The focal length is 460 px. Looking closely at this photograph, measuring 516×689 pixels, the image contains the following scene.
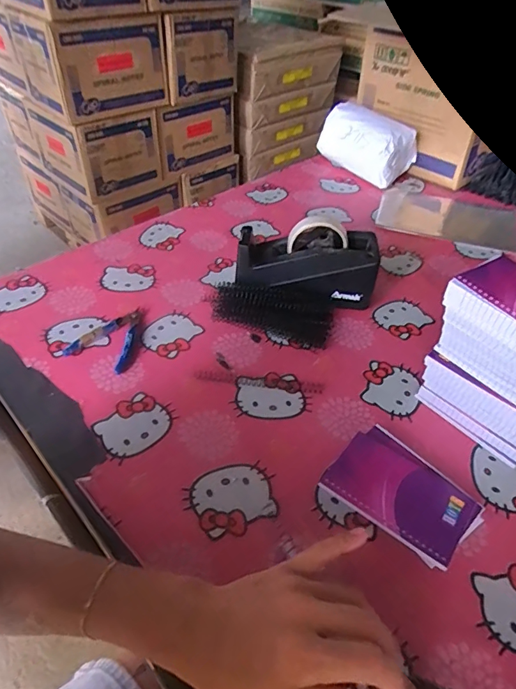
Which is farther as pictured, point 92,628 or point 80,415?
point 80,415

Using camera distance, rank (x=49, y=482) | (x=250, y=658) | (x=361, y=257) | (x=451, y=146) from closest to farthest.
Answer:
(x=250, y=658), (x=49, y=482), (x=361, y=257), (x=451, y=146)

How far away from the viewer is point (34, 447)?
49.4cm

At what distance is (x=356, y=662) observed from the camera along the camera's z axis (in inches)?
10.14

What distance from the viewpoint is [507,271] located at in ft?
1.55

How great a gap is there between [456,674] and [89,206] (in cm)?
202.4

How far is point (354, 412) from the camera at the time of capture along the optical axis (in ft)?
1.80

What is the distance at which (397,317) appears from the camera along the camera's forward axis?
681 mm

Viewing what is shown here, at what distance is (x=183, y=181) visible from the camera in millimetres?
2197

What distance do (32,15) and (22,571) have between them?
6.227ft

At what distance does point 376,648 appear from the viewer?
26.5 centimetres

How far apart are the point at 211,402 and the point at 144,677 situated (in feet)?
0.98

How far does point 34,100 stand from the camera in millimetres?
1999

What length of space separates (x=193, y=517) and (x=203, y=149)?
6.842ft

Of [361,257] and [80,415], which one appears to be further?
[361,257]

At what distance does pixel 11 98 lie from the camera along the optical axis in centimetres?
220.7

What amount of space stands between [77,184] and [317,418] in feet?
6.23

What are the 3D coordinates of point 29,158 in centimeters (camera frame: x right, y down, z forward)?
(-122.1, -98.9, 244.1)

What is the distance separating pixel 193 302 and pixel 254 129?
202.6cm

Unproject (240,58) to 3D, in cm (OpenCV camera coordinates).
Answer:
(-8.2, -133.8, 214.2)

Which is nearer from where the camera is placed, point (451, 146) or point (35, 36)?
point (451, 146)

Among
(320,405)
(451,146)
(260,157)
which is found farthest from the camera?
(260,157)

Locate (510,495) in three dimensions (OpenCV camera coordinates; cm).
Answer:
(26.3, 15.7, 47.7)
